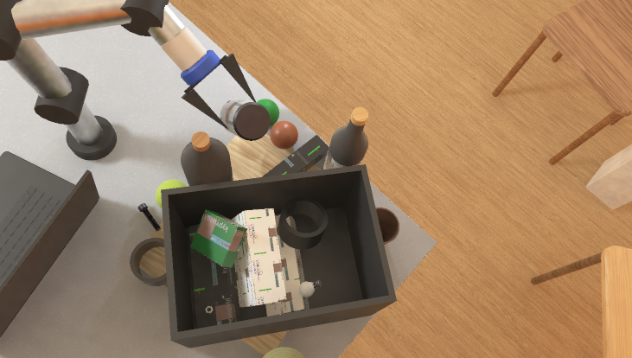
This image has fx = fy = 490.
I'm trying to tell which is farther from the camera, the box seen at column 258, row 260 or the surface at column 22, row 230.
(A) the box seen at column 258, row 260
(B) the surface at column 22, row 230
(B)
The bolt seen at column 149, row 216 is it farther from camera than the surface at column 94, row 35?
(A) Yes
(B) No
(B)
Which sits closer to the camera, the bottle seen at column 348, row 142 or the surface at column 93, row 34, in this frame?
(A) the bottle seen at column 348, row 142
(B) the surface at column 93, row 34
(A)
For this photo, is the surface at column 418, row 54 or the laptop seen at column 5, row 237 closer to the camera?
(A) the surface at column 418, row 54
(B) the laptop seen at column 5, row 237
(B)
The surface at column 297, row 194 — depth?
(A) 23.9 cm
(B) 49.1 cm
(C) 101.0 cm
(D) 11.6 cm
(C)
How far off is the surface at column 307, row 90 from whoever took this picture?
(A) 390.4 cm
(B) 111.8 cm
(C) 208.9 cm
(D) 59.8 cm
(C)
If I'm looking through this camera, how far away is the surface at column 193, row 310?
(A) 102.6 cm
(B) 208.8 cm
(A)
